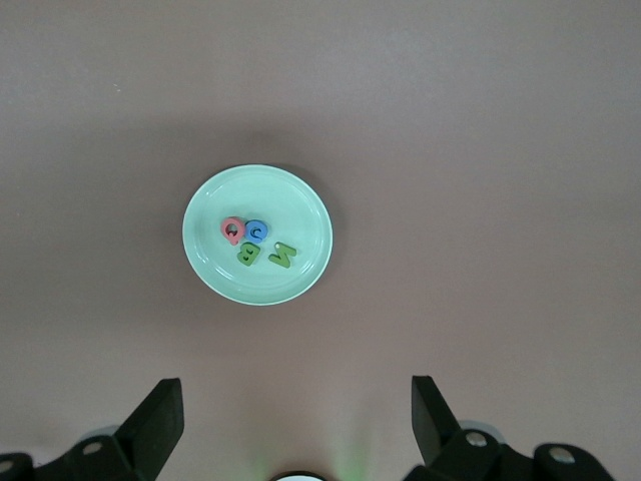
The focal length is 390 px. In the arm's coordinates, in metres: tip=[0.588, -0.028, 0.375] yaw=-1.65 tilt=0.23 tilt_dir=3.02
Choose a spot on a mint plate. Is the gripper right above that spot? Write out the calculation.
Mint plate: pixel (301, 210)
Where the gripper would land: (313, 195)
Offset right in the picture ≈ -0.016 m
Offset up in the picture ≈ -0.025 m
Picture right, in the arm's axes = (cos(yaw), sin(yaw)) = (cos(-1.65), sin(-1.65)) = (-0.079, -0.997)
Picture up, in the arm's axes = (-sin(yaw), cos(yaw)) = (0.997, -0.079)
Move = offset right × picture right + offset up × picture up = -0.016 × (-0.079, -0.997) + (-0.025) × (0.997, -0.079) = (-0.024, 0.018) m
Target = tip + move = (0.588, -0.028) + (-0.024, 0.018) = (0.564, -0.010) m
Distance to move = √((-0.024)² + 0.018²) = 0.030 m
Lined up (within 0.02 m)? 0.030 ≥ 0.02, so no
